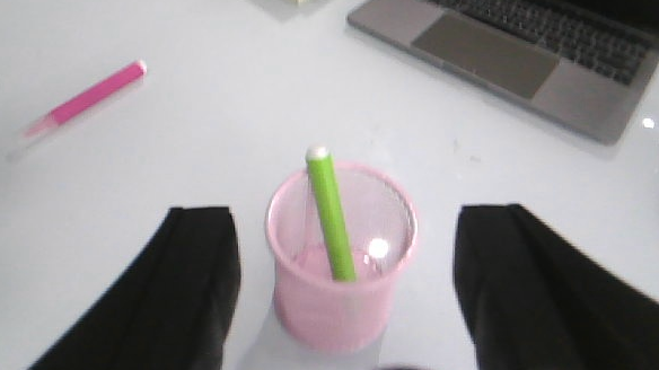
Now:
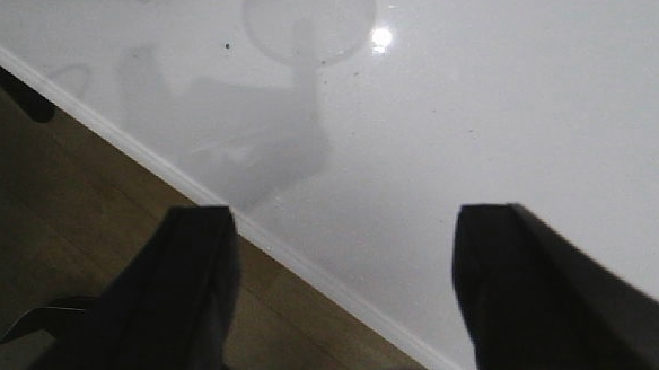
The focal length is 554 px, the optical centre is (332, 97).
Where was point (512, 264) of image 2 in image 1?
on the gripper
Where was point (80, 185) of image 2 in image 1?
out of view
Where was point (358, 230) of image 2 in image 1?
out of view
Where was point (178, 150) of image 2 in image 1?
out of view
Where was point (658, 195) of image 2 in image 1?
out of view
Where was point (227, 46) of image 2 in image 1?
out of view
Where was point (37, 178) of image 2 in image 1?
out of view
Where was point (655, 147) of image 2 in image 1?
out of view
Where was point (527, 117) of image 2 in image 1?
out of view
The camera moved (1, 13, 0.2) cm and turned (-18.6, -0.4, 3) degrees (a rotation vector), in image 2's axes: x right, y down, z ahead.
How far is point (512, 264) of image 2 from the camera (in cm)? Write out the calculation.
In image 1: it moves with the camera, so can't triangulate
Depth by eye ≈ 9.2 cm
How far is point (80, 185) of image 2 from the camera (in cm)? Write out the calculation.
In image 1: out of view, so can't triangulate
Depth by eye ≈ 112.6 cm
